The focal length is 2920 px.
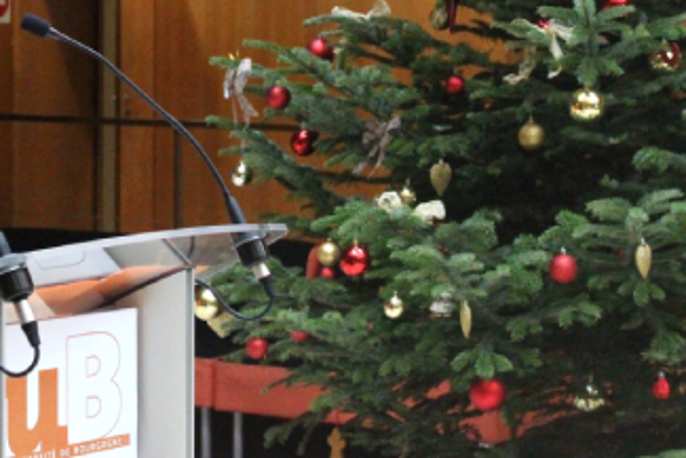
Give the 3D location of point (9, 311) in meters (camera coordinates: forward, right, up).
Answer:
(3.00, -0.34, -0.08)

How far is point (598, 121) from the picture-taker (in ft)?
21.7

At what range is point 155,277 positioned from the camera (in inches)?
133

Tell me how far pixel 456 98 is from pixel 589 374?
978 millimetres

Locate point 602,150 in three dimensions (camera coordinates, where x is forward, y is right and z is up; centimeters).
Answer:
(682, 61, 18)

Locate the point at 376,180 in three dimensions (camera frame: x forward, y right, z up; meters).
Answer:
(7.32, 0.08, 0.12)

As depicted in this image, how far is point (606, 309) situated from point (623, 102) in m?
0.45

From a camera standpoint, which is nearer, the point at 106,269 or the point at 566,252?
the point at 106,269

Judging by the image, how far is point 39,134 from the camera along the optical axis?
746 inches

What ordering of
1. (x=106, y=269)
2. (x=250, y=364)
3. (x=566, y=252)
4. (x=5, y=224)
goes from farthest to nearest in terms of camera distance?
(x=5, y=224), (x=250, y=364), (x=566, y=252), (x=106, y=269)

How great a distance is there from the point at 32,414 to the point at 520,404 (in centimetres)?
369

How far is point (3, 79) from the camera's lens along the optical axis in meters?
19.1

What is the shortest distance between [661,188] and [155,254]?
311 cm

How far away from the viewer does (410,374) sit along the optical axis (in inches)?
274

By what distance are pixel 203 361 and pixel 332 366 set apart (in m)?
3.64

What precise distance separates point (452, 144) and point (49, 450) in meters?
3.58

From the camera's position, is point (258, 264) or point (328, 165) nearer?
point (258, 264)

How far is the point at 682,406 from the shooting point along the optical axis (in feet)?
21.6

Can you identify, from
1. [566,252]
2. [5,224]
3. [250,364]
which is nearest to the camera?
[566,252]

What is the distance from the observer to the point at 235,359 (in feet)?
25.0

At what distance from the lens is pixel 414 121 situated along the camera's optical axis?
703cm

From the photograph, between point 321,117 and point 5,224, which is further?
point 5,224

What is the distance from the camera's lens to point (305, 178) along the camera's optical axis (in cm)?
725
